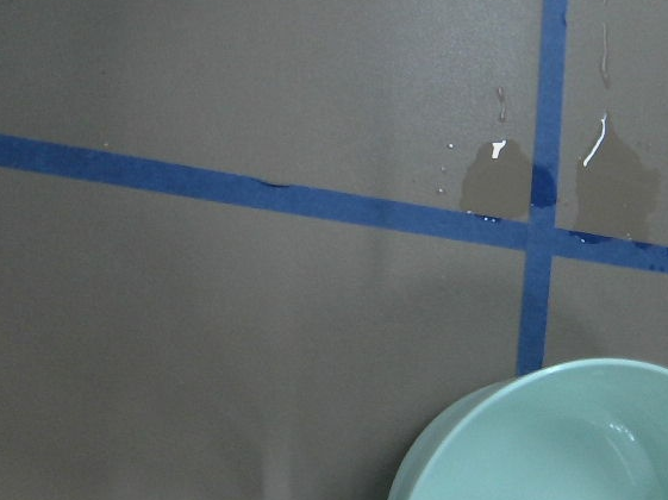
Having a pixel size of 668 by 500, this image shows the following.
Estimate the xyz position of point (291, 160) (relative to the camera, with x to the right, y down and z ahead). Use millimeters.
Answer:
(-14, -30, 184)

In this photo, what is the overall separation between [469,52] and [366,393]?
124 mm

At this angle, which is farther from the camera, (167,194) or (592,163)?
(592,163)

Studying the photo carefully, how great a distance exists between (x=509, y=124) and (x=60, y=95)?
5.91 inches

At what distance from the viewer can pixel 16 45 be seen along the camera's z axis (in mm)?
175

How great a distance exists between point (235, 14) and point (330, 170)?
0.061 metres

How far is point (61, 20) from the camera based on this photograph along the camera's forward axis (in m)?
0.178

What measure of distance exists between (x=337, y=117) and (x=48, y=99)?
0.301ft

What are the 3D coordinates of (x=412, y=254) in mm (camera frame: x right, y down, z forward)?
(27, 1, 186)

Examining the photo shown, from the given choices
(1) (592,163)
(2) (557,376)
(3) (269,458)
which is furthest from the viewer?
(1) (592,163)

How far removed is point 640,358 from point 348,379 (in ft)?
0.345

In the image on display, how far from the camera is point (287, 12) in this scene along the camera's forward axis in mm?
189

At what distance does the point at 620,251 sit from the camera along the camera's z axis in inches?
7.80

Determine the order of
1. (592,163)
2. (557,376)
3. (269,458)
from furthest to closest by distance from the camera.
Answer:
(592,163) > (269,458) > (557,376)

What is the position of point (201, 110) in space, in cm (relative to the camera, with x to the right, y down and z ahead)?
(-4.3, -4.6, 18.1)

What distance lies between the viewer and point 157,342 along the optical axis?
0.171 m

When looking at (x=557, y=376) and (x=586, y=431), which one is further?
(x=586, y=431)

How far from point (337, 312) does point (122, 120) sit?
0.092 metres

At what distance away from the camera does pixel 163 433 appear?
168 millimetres

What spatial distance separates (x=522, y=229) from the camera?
0.193 m

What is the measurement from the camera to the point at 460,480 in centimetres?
17.5

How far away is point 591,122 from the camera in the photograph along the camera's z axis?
0.663ft

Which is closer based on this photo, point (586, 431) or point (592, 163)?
point (586, 431)
